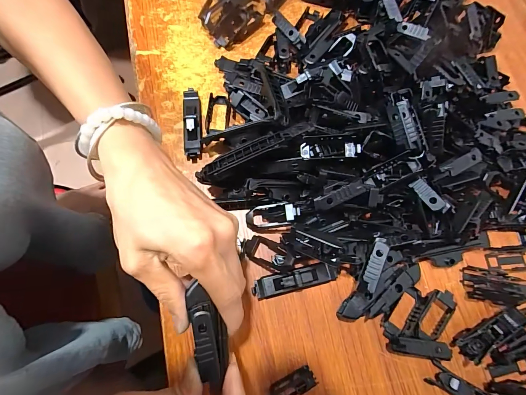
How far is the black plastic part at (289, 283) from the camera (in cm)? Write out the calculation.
Endpoints: (251, 291), (335, 270)
Actual size ≈ 8.0 cm
Size in the image = √((335 - 251)² + (291 - 270)²) = 87 px
Focal length ≈ 290 px
Depth = focal length · actual size / size in the image = 290 · 8.0 / 87 = 26.7 cm
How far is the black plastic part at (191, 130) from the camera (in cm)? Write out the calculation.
Endpoints: (192, 88), (193, 162)
Actual size ≈ 7.9 cm
Size in the image = √((193 - 192)² + (162 - 88)²) = 74 px
Depth = focal length · actual size / size in the image = 290 · 7.9 / 74 = 31.0 cm
